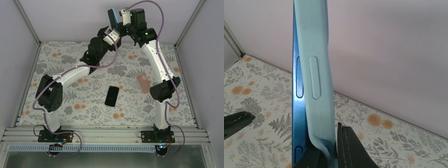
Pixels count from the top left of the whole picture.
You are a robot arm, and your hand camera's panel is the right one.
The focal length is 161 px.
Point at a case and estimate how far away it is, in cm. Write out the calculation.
Position in the image: (313, 63)
Endpoints: (302, 78), (331, 76)
Size in the image = √((331 − 302)² + (78 − 76)²) = 29 px
Actual size ≈ 1.2 cm
Distance from the camera = focal length × actual size ÷ size in the image = 161 × 1.2 ÷ 29 = 6.7 cm
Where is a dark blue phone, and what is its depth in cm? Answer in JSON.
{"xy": [297, 100], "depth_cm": 7.0}
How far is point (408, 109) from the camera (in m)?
0.435
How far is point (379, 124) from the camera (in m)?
0.474
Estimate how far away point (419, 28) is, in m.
0.271
